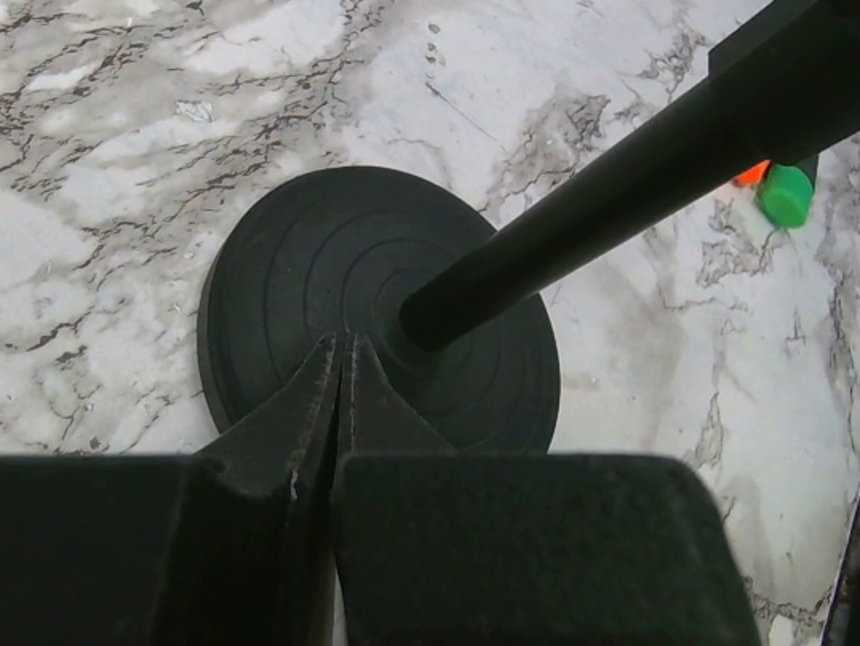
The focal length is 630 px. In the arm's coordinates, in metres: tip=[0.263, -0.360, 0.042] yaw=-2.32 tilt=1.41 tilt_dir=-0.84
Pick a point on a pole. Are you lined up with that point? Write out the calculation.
Pole: pixel (577, 223)
Where the gripper would land if lowered straight down: (302, 385)
Offset right in the image ≈ 0.020 m
Offset up in the image ≈ 0.006 m
Image right, in the arm's axes = (cos(yaw), sin(yaw)) = (cos(-2.32), sin(-2.32)) = (-0.681, -0.732)
Image up, in the arm's axes = (-sin(yaw), cos(yaw)) = (0.732, -0.681)
Move = offset right · image right + offset up · image up = 0.020 · (-0.681, -0.732) + 0.006 · (0.732, -0.681) = (-0.009, -0.019) m
New position = tip + move = (0.263, -0.360) + (-0.009, -0.019) = (0.254, -0.379) m
Length of the move = √((-0.009)² + (-0.019)²) = 0.021 m
Lined up (within 0.02 m)? 0.021 ≥ 0.02, so no
